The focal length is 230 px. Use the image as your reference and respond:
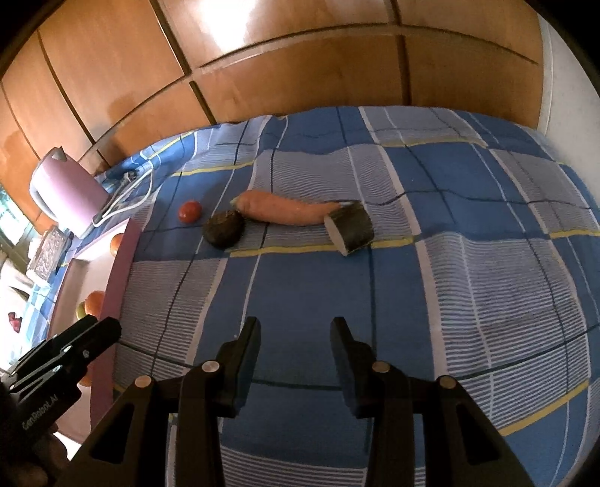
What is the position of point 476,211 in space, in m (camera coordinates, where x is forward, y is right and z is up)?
(0.160, 0.167, 0.046)

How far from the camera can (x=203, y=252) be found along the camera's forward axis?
0.22m

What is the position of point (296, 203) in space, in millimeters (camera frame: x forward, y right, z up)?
(198, 1, 51)

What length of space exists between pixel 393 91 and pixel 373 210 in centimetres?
31.2

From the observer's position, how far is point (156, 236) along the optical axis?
266 mm

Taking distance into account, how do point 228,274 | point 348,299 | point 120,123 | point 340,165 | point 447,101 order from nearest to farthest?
point 348,299
point 228,274
point 340,165
point 447,101
point 120,123

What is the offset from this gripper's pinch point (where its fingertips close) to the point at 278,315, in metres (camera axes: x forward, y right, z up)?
(0.031, -0.013, -0.002)

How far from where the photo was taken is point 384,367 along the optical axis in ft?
0.24

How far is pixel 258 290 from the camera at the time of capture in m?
0.18

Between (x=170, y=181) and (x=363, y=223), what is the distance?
1.022 ft

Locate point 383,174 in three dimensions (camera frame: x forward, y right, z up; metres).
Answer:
(0.209, 0.089, 0.088)

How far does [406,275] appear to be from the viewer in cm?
14.8

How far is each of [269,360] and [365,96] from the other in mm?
439

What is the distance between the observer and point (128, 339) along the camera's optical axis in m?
0.18

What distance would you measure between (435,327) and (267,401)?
4.47 inches

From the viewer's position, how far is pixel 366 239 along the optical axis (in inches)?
6.26

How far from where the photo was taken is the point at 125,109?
13.24 inches

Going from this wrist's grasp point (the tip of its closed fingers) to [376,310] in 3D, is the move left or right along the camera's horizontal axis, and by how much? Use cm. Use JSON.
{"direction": "right", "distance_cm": 5.2}

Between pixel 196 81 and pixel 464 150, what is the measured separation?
18.52 inches

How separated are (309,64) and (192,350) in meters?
0.45

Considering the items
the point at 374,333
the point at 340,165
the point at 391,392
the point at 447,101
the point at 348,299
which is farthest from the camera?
the point at 447,101

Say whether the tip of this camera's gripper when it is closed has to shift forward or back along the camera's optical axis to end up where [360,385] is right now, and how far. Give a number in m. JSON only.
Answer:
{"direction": "back", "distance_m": 0.060}

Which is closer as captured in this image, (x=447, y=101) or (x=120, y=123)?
(x=447, y=101)

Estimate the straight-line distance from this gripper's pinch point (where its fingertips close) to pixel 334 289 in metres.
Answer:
0.04

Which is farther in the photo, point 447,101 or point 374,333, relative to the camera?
point 447,101

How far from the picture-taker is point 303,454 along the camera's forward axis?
0.10 meters

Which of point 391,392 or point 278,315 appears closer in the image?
point 391,392
